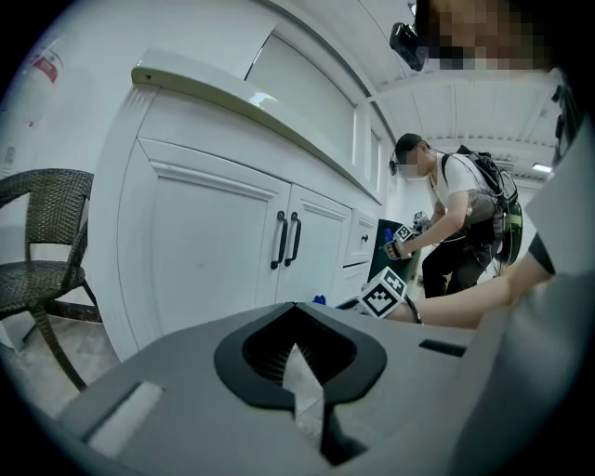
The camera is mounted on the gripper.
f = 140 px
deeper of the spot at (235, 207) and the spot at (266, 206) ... The spot at (266, 206)
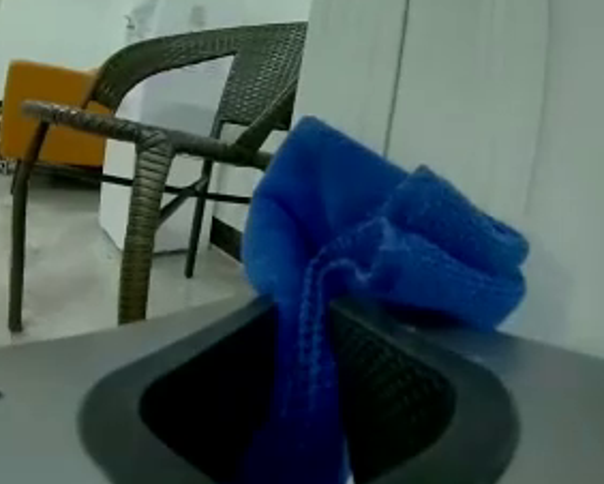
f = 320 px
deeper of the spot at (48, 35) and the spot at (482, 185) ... The spot at (48, 35)
